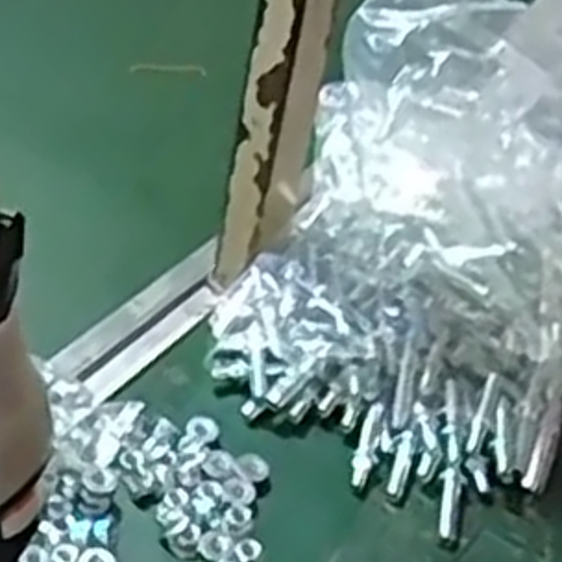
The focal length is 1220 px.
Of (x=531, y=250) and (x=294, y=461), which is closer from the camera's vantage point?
(x=294, y=461)

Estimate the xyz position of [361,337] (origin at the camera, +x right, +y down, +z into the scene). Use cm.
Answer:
(4.1, 2.9, 64.2)

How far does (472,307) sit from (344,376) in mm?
85

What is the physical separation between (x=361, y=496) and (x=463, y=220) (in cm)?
19.1

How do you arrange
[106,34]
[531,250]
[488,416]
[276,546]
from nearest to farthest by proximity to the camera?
1. [276,546]
2. [488,416]
3. [531,250]
4. [106,34]

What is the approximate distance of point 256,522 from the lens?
1.902 ft

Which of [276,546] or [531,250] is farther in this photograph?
[531,250]

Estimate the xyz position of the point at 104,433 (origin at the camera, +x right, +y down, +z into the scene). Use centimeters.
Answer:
(-8.6, 7.4, 59.1)

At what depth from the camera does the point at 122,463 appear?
586mm

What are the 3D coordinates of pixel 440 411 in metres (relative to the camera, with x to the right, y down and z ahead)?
(0.081, 0.066, 0.631)

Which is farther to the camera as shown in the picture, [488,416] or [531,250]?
[531,250]

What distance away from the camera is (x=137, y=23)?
0.939 meters

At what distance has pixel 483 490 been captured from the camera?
62.0cm

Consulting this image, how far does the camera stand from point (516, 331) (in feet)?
2.187

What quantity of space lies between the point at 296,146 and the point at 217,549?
0.821ft

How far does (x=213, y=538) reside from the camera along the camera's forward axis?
567mm

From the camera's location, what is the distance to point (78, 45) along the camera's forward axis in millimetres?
956

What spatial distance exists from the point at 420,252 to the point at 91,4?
454mm

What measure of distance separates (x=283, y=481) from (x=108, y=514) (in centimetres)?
9.1

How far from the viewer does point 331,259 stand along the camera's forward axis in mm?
679

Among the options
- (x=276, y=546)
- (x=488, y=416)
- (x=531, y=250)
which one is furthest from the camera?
(x=531, y=250)

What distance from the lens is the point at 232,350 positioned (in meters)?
0.655

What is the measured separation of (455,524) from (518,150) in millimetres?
291
